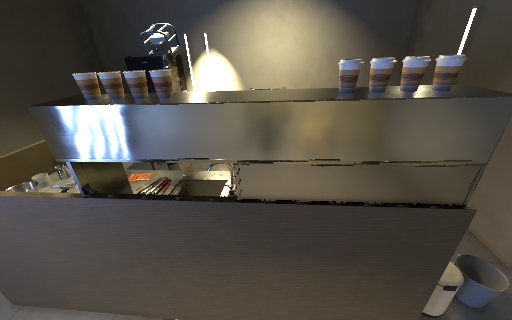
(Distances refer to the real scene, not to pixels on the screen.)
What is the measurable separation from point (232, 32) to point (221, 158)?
3.200 metres

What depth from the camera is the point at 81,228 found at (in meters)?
1.219

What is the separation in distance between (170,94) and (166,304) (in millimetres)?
1421

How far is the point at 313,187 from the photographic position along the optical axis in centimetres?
96.3

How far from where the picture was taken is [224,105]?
0.834m

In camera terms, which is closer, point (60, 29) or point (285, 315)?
point (285, 315)

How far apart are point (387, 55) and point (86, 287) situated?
4486 millimetres

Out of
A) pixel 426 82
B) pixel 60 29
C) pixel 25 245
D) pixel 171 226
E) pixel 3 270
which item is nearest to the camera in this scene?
pixel 171 226

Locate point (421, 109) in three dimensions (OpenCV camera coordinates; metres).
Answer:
(0.591, -0.180, 0.769)

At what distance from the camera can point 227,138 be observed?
896 mm

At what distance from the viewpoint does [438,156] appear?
0.841 m

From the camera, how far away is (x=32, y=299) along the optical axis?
1.655 metres

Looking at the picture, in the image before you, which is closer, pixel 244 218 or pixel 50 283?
pixel 244 218

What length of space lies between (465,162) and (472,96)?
10.34 inches

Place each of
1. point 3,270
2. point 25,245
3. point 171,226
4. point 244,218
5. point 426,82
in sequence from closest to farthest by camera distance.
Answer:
point 244,218
point 171,226
point 25,245
point 3,270
point 426,82

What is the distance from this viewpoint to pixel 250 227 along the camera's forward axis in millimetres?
1085

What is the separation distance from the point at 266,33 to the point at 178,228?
329.2cm

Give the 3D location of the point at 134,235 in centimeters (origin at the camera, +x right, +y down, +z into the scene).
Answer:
(-67.8, 42.1, 120.1)

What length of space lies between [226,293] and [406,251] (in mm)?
1052

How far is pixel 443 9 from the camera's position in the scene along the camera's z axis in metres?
2.573

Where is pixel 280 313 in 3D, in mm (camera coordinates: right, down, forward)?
(160, 1002, 1405)

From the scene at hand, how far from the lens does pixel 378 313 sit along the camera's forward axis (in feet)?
4.265

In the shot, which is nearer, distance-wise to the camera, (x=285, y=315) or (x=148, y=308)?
(x=285, y=315)
